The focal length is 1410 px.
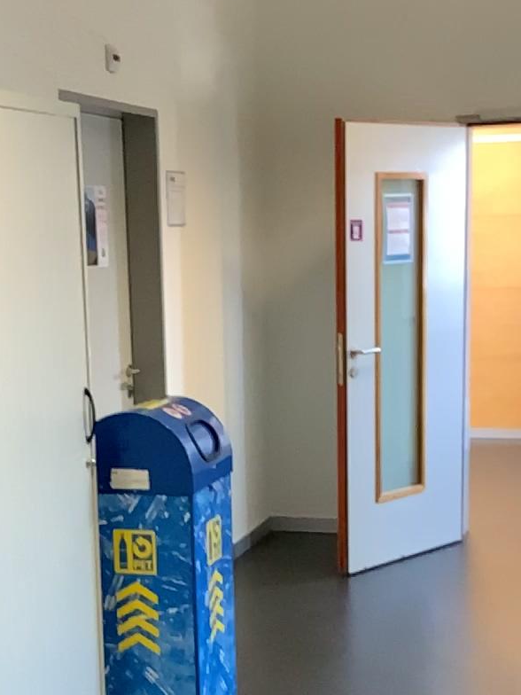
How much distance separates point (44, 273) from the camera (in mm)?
3597

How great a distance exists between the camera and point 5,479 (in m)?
3.38

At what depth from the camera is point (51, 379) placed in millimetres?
3707

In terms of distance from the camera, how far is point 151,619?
154 inches

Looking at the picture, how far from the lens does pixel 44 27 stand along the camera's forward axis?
15.7 ft

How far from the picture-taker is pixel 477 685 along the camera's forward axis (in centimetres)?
479

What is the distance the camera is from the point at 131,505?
392 centimetres
